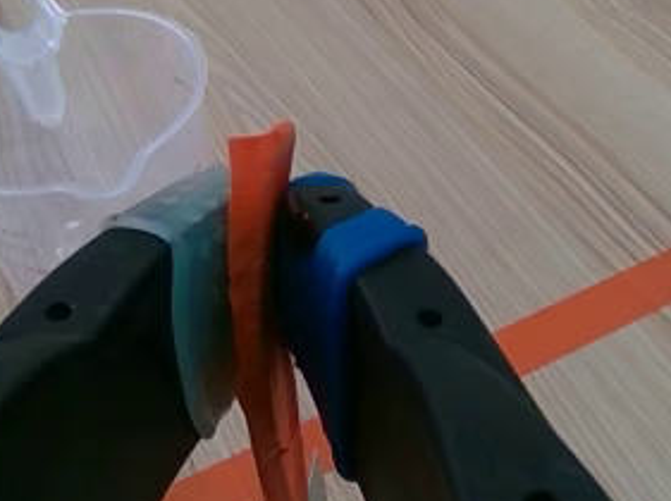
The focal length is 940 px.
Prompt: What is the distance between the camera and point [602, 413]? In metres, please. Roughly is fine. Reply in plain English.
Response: Point [602, 413] has a depth from the camera of 0.30 metres.

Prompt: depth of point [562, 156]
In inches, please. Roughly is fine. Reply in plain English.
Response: From the viewpoint of this photo, point [562, 156] is 15 inches away.

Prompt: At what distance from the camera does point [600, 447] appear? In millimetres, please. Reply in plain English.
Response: Point [600, 447] has a depth from the camera of 291 millimetres.

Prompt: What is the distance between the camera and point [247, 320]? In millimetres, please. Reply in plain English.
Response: Seen from the camera, point [247, 320] lies at a depth of 116 millimetres.

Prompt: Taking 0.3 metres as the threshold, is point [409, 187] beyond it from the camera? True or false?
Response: True

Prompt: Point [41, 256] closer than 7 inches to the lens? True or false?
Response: False

